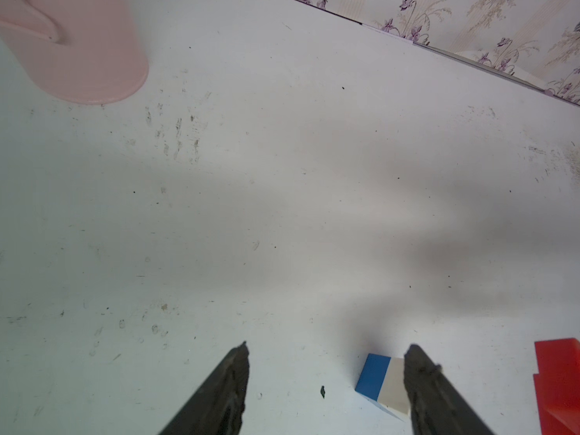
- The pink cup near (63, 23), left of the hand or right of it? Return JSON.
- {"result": "left"}
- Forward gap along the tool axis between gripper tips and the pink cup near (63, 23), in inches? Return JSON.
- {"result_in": 5.9}
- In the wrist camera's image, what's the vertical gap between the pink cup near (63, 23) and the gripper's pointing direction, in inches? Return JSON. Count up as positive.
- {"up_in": 4.5}
